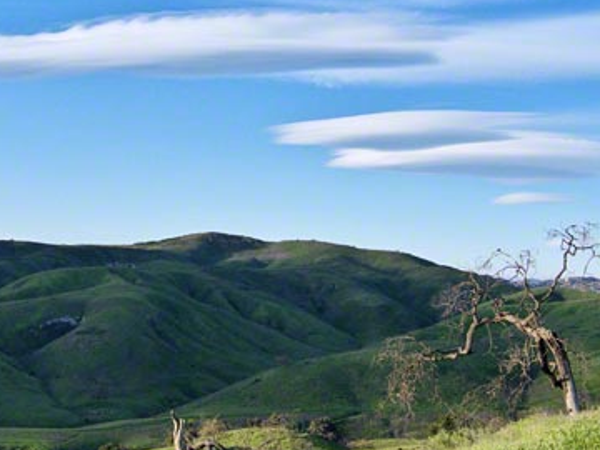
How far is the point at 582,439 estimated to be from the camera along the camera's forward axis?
41.5 ft

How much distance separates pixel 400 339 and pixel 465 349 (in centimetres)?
303

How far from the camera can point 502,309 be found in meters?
32.6

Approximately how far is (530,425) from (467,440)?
2.83 meters

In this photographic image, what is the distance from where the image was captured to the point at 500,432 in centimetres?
2517

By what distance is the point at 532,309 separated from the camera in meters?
31.1

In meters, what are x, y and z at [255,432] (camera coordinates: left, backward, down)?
(3.78, -79.41, 17.65)

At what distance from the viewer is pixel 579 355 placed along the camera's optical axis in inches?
1234

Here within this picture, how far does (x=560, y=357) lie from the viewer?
29286mm

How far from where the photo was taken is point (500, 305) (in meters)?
32.5

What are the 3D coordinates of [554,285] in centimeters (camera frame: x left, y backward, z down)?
(-845, -3166, 203)

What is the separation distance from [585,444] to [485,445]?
875 cm

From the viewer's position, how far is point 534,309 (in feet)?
101

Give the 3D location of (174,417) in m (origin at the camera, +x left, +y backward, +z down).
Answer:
(4.36, -32.20, 6.67)

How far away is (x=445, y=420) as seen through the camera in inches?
2816
